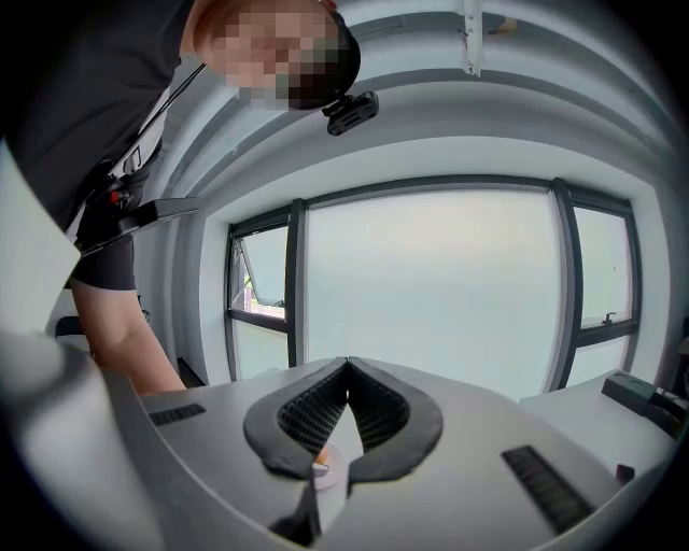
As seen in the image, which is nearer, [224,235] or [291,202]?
[291,202]

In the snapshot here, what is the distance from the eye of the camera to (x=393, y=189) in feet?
2.670

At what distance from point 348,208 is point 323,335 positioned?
824 millimetres

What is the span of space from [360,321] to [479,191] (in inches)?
39.12

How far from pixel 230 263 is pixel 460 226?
5.893 feet

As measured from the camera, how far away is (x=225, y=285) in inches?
51.75

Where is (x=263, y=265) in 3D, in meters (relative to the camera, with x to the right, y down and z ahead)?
(-0.771, -0.095, 1.387)

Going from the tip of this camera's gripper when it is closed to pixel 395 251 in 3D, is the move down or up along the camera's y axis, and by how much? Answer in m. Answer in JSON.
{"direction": "up", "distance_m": 0.185}

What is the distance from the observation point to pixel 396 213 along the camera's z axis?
0.859 meters

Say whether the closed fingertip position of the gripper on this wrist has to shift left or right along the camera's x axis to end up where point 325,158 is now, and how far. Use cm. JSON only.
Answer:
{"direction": "left", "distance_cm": 9.4}

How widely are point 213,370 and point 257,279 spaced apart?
0.994 meters

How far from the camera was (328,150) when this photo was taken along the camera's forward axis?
64.2 cm

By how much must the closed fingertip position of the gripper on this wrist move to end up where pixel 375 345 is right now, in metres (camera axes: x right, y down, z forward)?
(0.163, 0.350, 0.777)

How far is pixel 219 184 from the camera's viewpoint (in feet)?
3.346

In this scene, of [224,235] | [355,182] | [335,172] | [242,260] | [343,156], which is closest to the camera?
[343,156]

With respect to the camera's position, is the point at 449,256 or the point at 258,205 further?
the point at 258,205

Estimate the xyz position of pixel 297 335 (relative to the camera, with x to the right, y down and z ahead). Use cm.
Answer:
(-32.3, 38.4, 99.0)

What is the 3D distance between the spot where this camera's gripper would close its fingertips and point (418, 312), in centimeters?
80.2

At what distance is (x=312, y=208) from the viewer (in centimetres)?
105.5

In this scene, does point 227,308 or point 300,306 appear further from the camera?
point 227,308

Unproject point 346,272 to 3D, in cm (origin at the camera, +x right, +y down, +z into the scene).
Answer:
(-1.0, -1.7, 96.4)

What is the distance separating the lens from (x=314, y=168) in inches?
27.57

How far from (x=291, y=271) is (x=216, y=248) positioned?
0.892 metres

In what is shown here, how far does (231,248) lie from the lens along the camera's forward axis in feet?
4.432

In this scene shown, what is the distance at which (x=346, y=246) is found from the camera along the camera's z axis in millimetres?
969

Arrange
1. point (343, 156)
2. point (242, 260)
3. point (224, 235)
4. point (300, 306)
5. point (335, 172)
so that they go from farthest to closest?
point (242, 260) > point (224, 235) > point (300, 306) > point (335, 172) > point (343, 156)

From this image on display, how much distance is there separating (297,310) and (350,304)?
34.1cm
